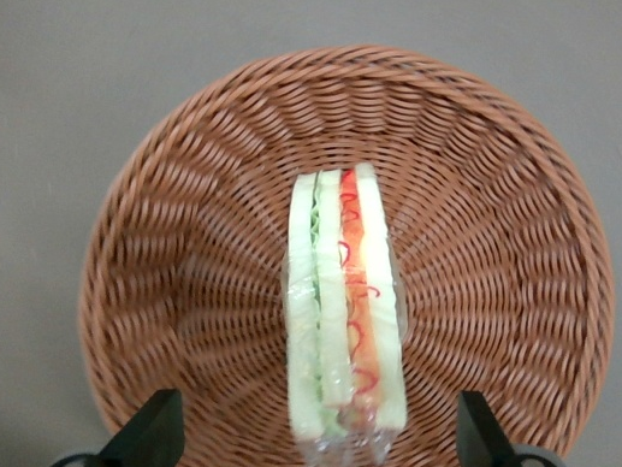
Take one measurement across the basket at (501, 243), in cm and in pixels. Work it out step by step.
True size ~ 28.7 cm
Edge pixels: (82, 288), (611, 288)
Size in the image = 611 - 82 = 529 px
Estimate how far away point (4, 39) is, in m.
0.283
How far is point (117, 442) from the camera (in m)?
0.116
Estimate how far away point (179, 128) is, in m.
0.239
